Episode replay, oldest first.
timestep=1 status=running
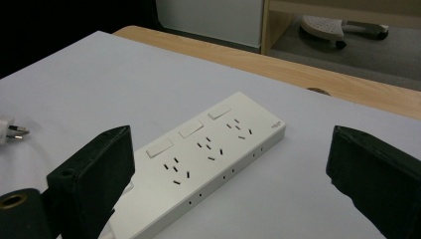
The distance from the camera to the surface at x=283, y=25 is 1.7 meters.
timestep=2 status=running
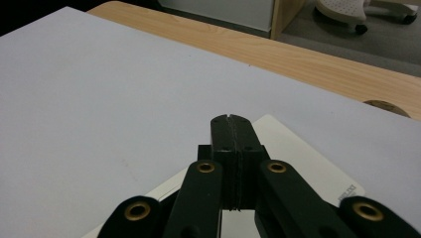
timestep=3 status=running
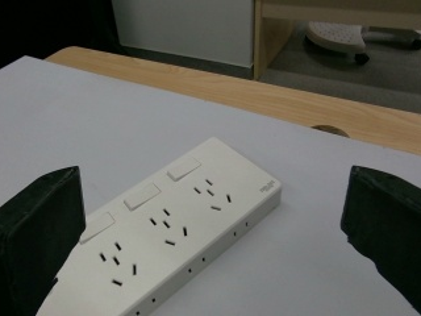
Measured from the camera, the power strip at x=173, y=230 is 0.2 meters away.
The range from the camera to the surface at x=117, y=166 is 0.3 meters.
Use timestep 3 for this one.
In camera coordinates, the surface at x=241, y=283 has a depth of 0.2 meters.
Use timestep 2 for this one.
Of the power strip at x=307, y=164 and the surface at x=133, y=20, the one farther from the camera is the surface at x=133, y=20.
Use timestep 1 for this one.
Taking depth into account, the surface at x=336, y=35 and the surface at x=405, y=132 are 1.6 meters apart.
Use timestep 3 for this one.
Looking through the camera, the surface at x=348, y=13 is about 1.2 meters away.
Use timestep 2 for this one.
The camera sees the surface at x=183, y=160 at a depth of 0.2 meters.
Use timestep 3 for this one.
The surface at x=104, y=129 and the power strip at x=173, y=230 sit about 0.2 meters from each other.
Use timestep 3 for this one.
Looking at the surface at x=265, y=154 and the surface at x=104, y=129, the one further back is the surface at x=104, y=129.
